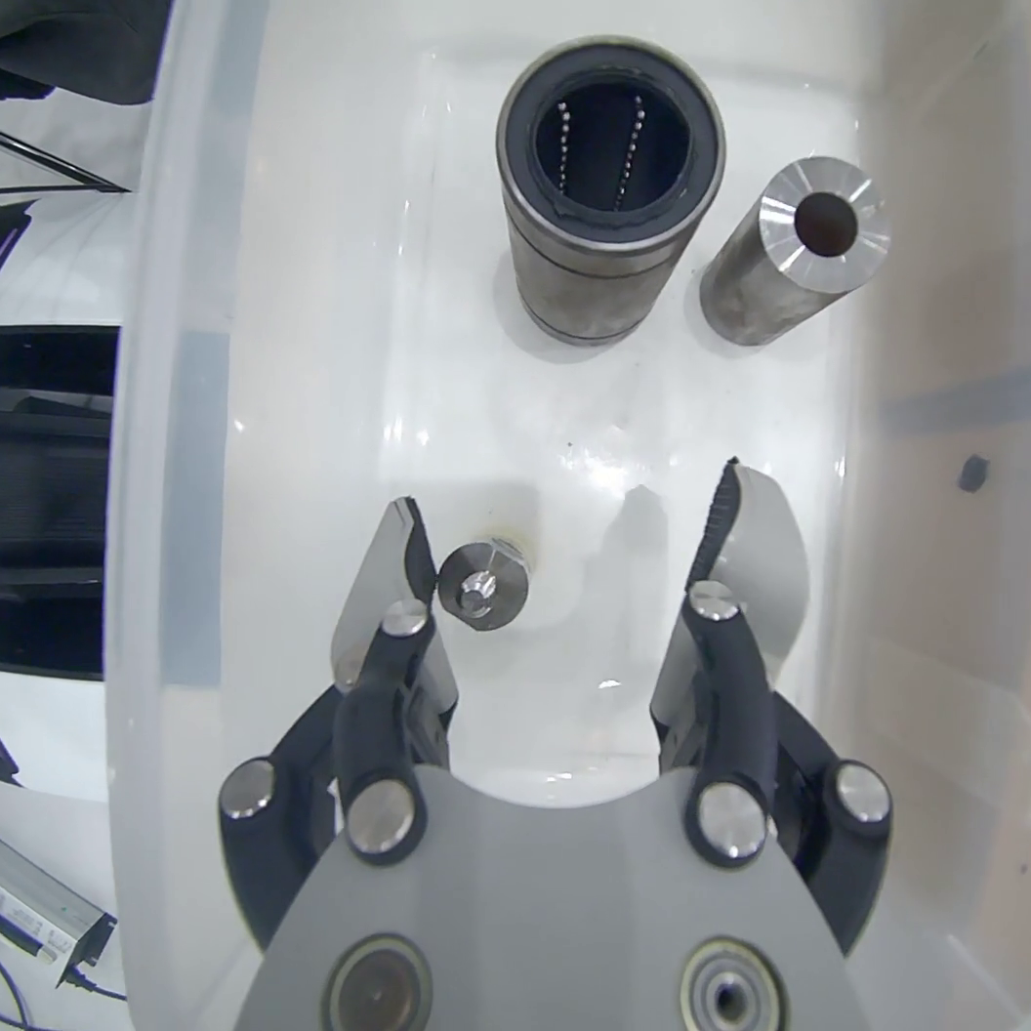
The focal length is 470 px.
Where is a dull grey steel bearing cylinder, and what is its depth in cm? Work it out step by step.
Location: (608, 130)
Endpoints: (505, 204), (723, 171)
Apparent size = sqrt((723 - 505)^2 + (204 - 171)^2) = 220 px
Physical size: about 4.9 cm
Distance from the camera = focal length * physical size / apparent size = 470 * 4.9 / 220 = 10.5 cm
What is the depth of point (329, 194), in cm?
14.2
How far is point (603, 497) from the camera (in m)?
0.173
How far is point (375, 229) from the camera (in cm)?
16.0
